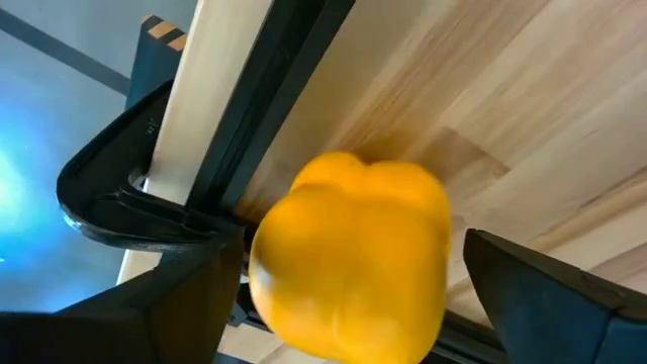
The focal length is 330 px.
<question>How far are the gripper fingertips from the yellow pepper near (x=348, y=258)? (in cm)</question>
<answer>roughly 1.3 centimeters</answer>
